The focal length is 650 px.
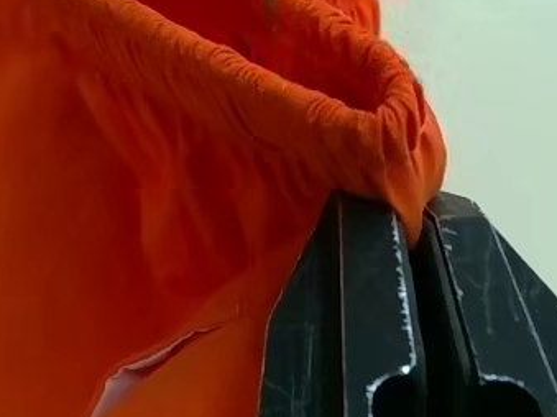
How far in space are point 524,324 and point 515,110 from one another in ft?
1.132

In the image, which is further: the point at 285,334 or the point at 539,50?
the point at 539,50

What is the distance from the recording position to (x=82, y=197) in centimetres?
21.2

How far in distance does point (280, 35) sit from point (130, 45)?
0.082 feet

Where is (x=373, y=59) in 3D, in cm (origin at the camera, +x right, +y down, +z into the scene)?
(1.4, -2.1, 9.1)

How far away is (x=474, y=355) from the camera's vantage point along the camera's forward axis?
60 millimetres

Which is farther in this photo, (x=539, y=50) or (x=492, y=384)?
(x=539, y=50)

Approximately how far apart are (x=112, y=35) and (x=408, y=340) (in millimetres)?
78

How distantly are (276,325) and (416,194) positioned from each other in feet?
0.075

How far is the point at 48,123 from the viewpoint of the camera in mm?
215

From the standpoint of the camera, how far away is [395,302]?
0.212 ft

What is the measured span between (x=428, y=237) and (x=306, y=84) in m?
0.045

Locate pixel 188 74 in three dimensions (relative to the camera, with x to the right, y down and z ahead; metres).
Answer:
(-0.013, -0.020, 0.098)

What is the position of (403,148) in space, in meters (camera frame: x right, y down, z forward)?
(0.014, -0.007, 0.074)

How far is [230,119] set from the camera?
9.6 centimetres

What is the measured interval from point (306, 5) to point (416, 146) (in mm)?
44

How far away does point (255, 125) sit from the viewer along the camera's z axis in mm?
91

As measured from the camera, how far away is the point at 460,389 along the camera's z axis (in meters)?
0.060

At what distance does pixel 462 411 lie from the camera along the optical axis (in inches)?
2.37

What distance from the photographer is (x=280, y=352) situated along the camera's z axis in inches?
2.49
